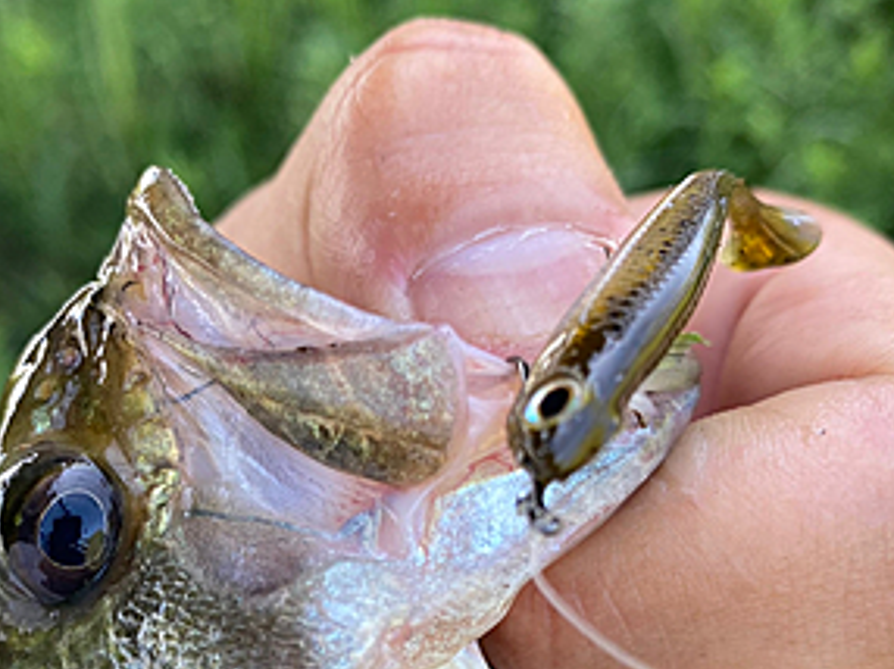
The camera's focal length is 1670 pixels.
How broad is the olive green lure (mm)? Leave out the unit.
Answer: 8
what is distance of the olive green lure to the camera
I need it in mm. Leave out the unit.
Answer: 126
